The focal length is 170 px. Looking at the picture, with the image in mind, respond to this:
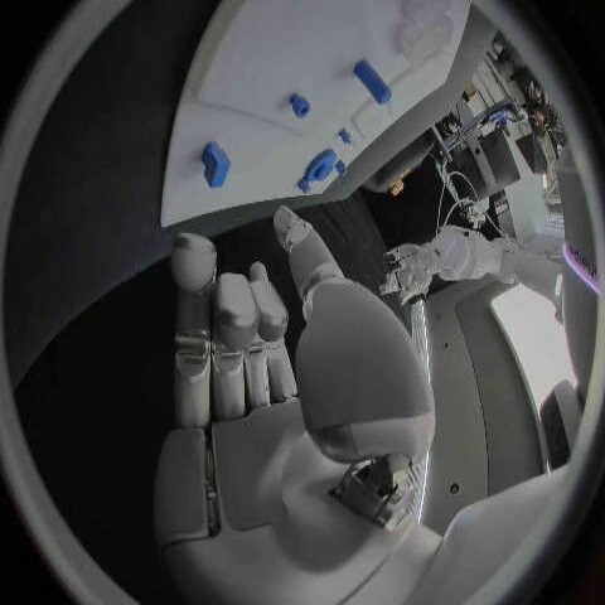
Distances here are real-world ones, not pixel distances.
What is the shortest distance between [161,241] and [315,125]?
0.693ft

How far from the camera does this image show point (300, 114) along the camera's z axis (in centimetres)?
10.0

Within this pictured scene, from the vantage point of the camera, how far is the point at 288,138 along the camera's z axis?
0.502ft

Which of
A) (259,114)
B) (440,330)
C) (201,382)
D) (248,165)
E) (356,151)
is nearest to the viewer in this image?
(201,382)

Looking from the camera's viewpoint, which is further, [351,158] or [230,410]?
[351,158]

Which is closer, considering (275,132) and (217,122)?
(217,122)

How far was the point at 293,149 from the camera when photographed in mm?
178

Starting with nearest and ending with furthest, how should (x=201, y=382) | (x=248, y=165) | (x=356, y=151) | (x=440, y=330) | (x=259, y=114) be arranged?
(x=201, y=382), (x=259, y=114), (x=248, y=165), (x=356, y=151), (x=440, y=330)

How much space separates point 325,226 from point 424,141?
928 mm

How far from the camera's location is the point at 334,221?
1451 millimetres

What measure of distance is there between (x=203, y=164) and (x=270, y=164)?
92mm

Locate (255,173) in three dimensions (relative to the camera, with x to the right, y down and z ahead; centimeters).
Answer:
(-5.0, -12.3, 17.6)

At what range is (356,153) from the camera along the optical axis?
0.304 meters

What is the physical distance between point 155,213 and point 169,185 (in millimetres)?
40

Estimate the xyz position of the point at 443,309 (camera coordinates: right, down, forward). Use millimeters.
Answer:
(2272, 85, 2090)

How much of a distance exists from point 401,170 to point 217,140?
1.570m

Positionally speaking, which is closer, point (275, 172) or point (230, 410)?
point (230, 410)

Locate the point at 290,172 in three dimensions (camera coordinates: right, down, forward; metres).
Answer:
(-0.011, -0.156, 0.226)

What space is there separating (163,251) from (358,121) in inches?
11.92

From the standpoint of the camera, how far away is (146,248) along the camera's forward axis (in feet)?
0.474

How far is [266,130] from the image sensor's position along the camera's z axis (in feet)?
0.411

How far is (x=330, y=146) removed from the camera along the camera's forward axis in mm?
225

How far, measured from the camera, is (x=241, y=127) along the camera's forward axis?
4.13 inches
